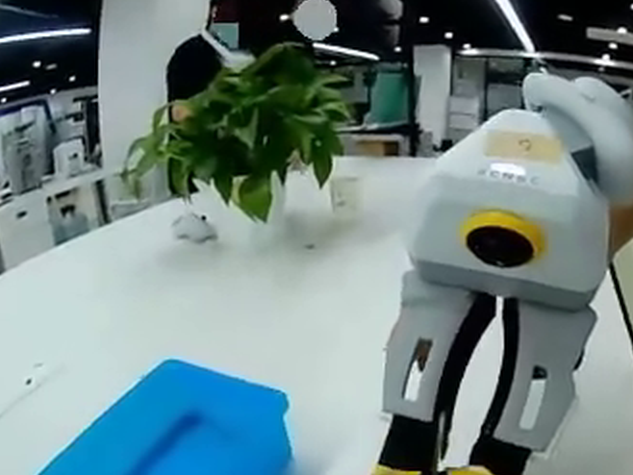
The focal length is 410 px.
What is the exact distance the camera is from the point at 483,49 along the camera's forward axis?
5.59m

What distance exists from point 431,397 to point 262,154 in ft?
1.73

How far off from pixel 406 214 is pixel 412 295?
0.69 m

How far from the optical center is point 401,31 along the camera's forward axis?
1.88 meters

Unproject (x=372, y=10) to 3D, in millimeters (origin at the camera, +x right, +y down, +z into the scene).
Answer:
(190, -1073, 1696)

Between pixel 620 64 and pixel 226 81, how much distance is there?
6.42 m

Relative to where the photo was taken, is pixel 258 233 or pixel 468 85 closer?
pixel 258 233

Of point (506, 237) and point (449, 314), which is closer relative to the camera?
point (506, 237)

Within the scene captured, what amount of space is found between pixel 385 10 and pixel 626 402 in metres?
1.90

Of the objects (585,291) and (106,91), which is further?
(106,91)

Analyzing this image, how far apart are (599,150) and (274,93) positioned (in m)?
0.59

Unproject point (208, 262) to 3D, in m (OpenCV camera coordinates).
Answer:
(-0.183, 0.037, 0.669)

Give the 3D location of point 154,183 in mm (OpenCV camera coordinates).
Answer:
(-1039, -354, 2426)

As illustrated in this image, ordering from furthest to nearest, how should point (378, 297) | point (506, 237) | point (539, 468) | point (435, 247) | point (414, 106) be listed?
1. point (414, 106)
2. point (378, 297)
3. point (539, 468)
4. point (435, 247)
5. point (506, 237)

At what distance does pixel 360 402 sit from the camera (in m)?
0.31

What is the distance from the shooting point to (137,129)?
3190mm

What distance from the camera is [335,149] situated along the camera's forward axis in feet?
2.32

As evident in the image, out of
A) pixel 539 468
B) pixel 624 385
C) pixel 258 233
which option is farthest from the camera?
pixel 258 233

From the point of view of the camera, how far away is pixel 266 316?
0.47m

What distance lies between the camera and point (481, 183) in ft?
0.37

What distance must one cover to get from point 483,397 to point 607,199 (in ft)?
0.77

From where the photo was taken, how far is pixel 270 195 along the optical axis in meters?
0.63

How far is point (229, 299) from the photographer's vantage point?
530 mm
